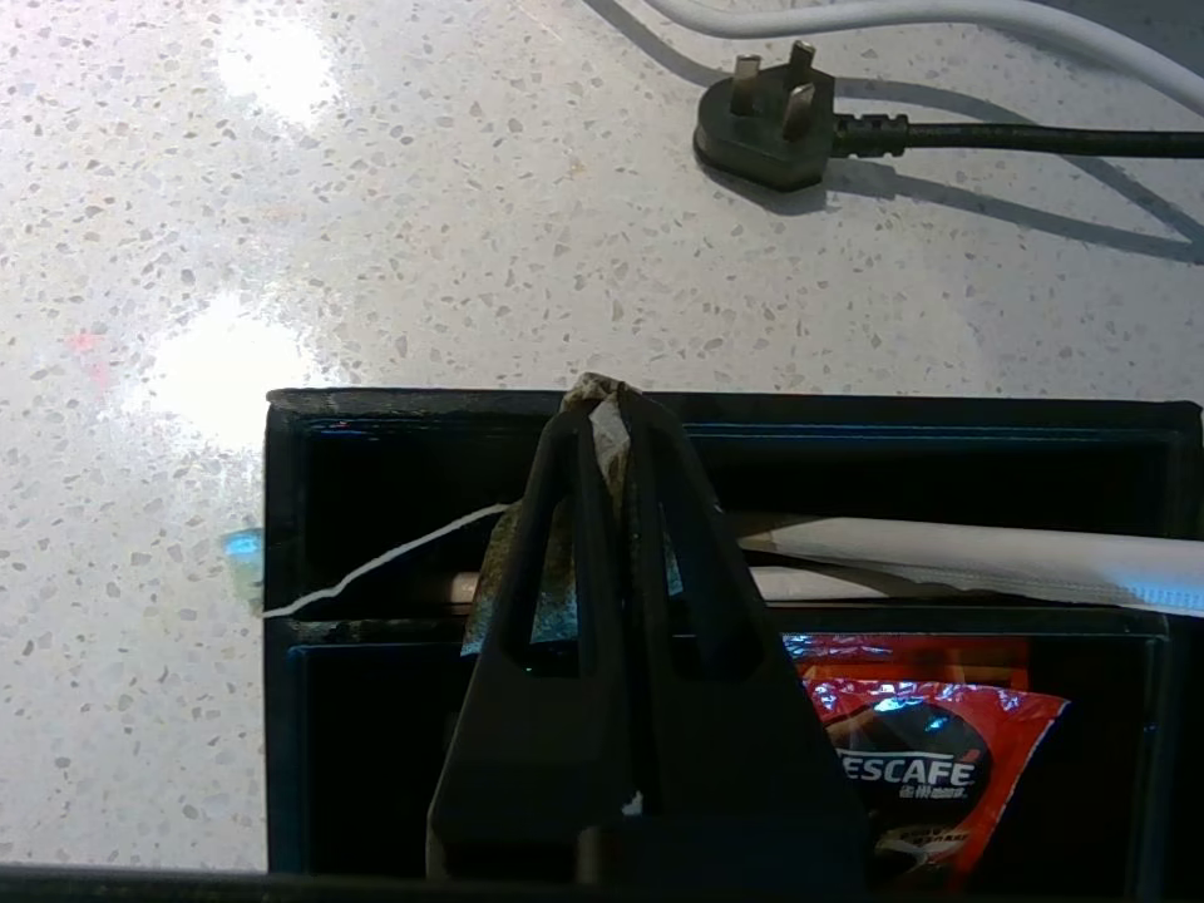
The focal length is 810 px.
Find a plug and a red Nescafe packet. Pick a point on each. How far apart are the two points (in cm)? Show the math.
Plug: pixel (768, 121), depth ≈ 22.8 cm
Red Nescafe packet: pixel (934, 738), depth ≈ 16.5 cm
Difference in the image plane ≈ 15.5 cm
Depth difference = 22.8 − 16.5 = 6.3 cm
Straight-line distance = √(difference in the image plane² + depth difference²) = √(15.5² + 6.3²) = 16.7 cm
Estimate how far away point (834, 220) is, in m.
0.24
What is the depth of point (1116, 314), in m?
0.25
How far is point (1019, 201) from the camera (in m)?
0.25
